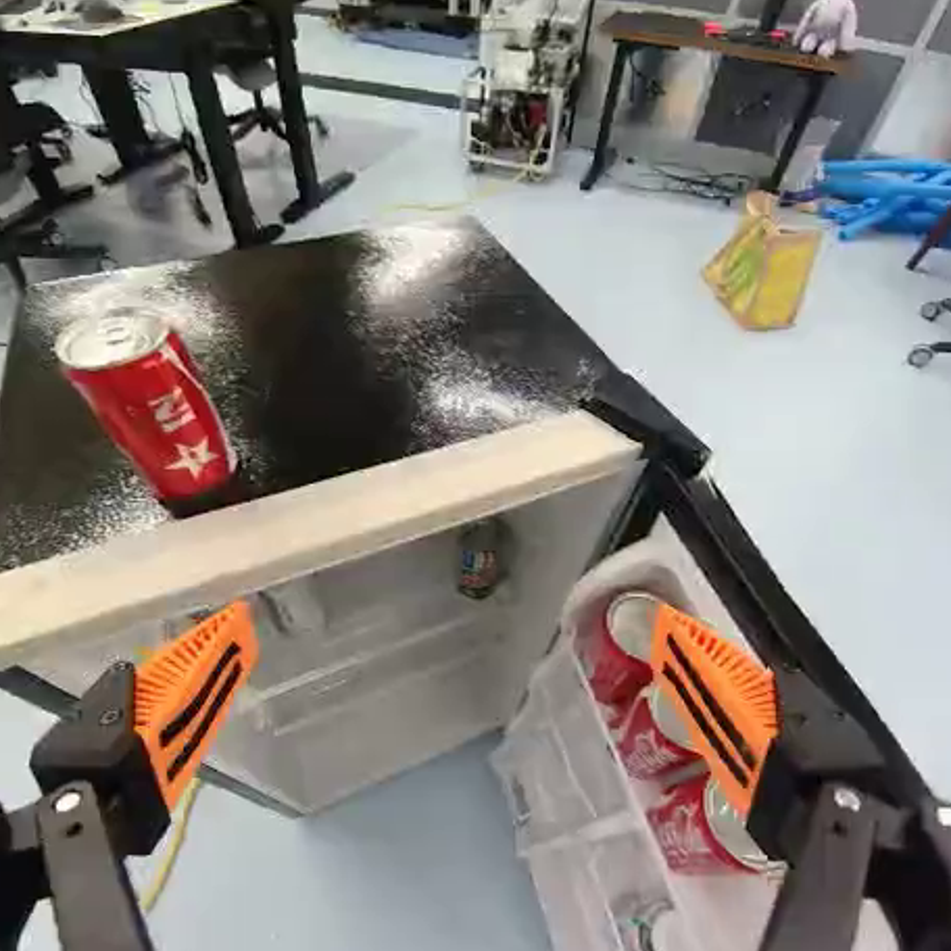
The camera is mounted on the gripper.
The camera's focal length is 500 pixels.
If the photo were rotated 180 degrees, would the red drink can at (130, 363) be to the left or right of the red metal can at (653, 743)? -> right
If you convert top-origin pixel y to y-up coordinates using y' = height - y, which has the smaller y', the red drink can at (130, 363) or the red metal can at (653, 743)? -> the red metal can
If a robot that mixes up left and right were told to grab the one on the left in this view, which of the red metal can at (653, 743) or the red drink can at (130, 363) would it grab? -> the red metal can
